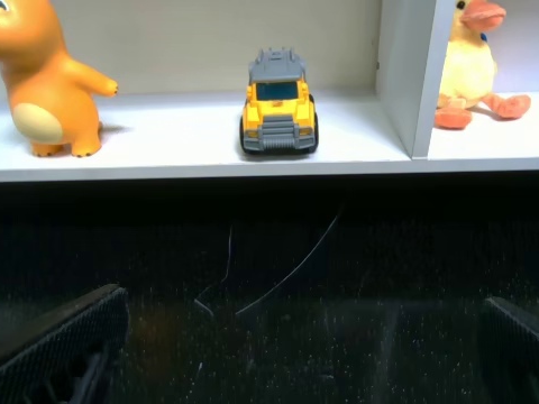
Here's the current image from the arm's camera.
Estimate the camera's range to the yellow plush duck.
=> 12.9 inches
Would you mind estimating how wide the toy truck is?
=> 2.1 inches
